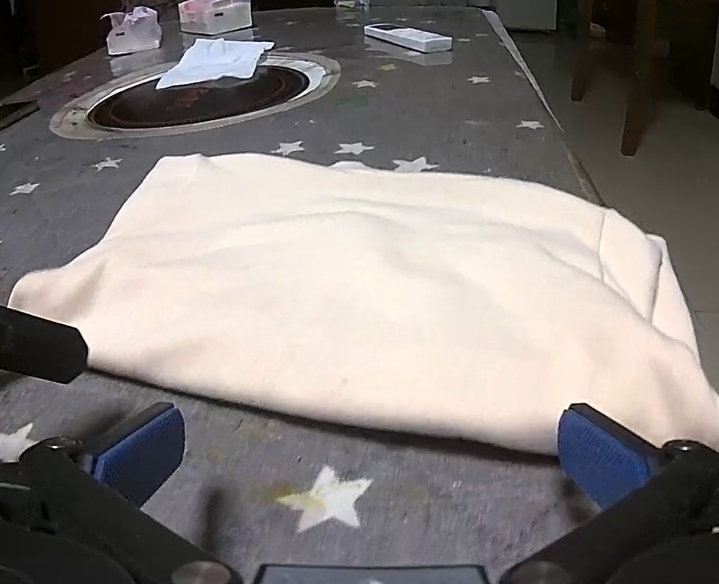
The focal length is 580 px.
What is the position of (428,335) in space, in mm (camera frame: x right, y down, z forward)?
(23, 15, 193)

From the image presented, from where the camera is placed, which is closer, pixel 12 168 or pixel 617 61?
pixel 12 168

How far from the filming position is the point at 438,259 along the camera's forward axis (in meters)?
0.231

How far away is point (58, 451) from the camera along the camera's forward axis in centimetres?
8.7

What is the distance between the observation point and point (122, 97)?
0.590m

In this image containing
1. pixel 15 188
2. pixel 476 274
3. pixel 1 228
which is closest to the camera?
pixel 476 274

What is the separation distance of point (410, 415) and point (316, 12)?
1.004 meters

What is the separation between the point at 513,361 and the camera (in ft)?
0.584

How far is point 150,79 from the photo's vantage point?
646mm

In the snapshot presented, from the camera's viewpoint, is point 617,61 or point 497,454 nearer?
point 497,454

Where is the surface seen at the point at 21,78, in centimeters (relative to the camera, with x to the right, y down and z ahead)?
(-262.0, -161.5, 369.4)

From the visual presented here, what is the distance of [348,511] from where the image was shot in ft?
0.544

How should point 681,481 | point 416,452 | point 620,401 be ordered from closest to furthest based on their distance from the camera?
1. point 681,481
2. point 620,401
3. point 416,452

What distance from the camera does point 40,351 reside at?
161 millimetres

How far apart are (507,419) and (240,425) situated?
9.1 cm

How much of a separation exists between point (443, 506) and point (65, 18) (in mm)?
4206

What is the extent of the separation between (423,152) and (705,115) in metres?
2.943

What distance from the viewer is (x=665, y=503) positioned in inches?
2.76

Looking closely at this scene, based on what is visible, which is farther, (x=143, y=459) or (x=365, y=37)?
(x=365, y=37)

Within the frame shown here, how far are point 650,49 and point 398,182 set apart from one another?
208.0cm

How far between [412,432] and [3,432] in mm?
156

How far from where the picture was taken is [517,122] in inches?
17.29

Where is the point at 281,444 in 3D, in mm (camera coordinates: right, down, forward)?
(-26, 51, 189)
